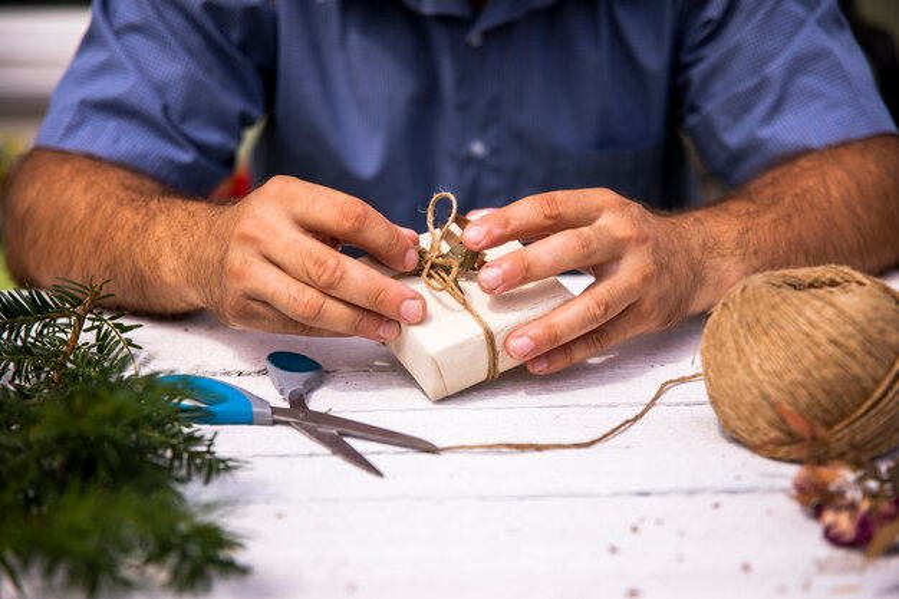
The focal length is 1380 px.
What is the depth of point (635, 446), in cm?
82.6
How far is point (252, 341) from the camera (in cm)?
98.6
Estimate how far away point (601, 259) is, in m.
0.922
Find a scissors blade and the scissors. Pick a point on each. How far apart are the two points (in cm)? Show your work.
Scissors blade: pixel (356, 428), depth ≈ 82.8 cm
Scissors: pixel (296, 415), depth ≈ 84.4 cm
Gap across the image ≈ 3.9 cm
Depth gap = 84.4 - 82.8 = 1.6 cm
Straight-line distance = sqrt(gap across the image^2 + depth gap^2) = sqrt(3.9^2 + 1.6^2) = 4.2 cm
